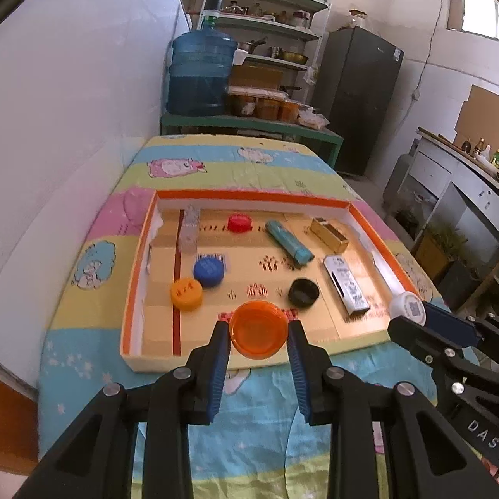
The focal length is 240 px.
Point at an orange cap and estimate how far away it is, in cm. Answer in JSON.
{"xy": [258, 326], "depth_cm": 12.5}
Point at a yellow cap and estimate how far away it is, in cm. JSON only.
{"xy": [185, 291], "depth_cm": 20.4}
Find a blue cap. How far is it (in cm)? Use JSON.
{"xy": [207, 269], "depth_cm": 22.3}
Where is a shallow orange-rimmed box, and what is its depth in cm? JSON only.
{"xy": [157, 335], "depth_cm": 18.3}
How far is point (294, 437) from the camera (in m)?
0.14
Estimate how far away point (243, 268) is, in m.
0.25
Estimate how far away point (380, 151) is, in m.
1.97
